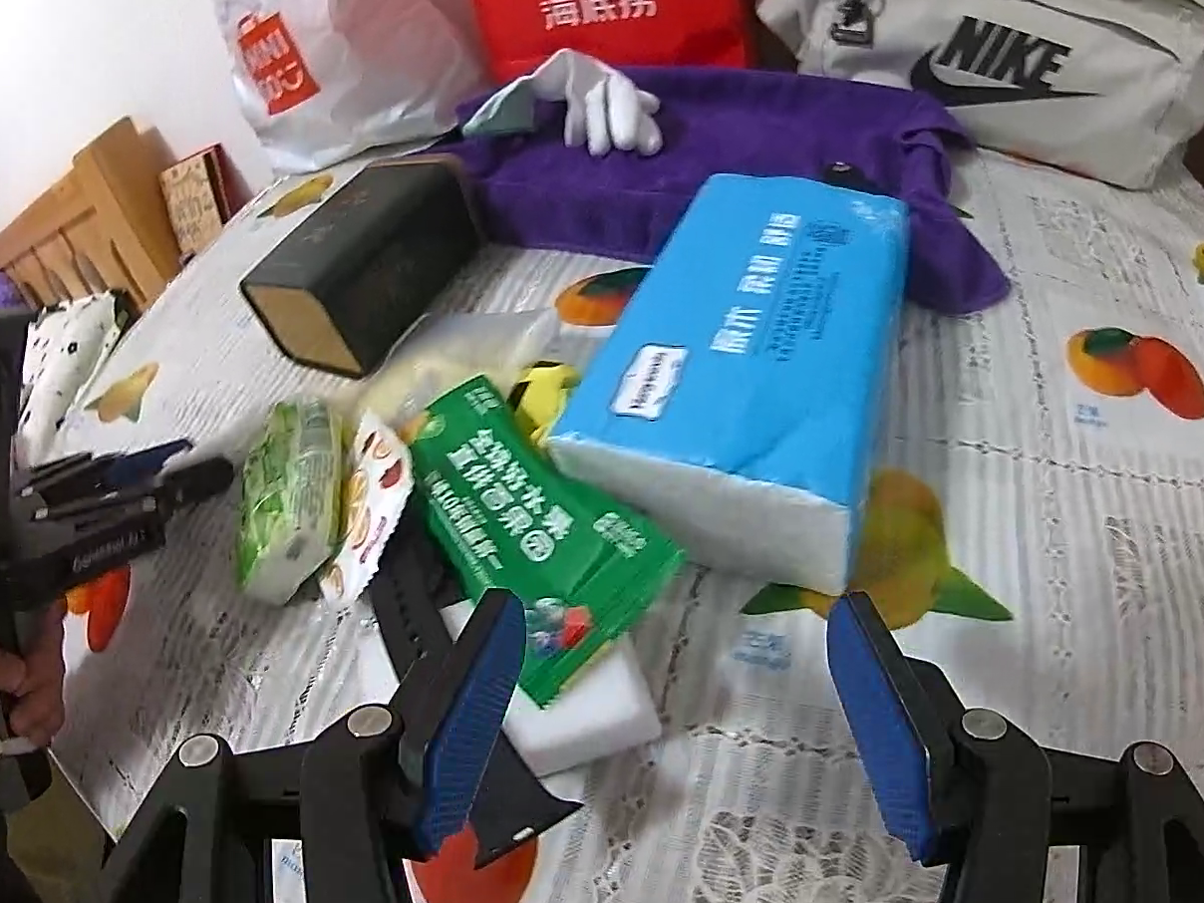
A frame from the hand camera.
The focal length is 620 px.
Subtracting the camera distance of the white glove from that of the white sponge, is the result negative or positive? Answer: negative
If this photo were converted to a disparity image with closer points shown lighter, which would be darker, the white glove or the white sponge? Answer: the white glove
Reading the photo as a north-up map, which of the blue tissue pack or the white glove would you reach first when walking in from its northern edge? Answer: the white glove
With scissors working down from the picture's top, which of the blue tissue pack or the white glove do they reach first? Answer: the white glove
